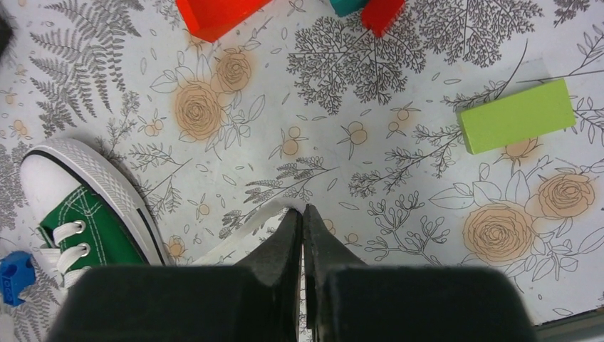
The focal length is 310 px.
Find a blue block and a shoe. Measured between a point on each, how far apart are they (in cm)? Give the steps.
Blue block: at (18, 273), depth ≈ 30.3 cm
Shoe: at (99, 231), depth ≈ 22.7 cm
Gap in the image plane ≈ 14.3 cm
Depth gap = 30.3 - 22.7 = 7.6 cm
Straight-line distance = √(gap in the image plane² + depth gap²) = √(14.3² + 7.6²) = 16.2 cm
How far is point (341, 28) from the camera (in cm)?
19.2
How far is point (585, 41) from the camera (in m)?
0.16
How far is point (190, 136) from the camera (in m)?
0.24
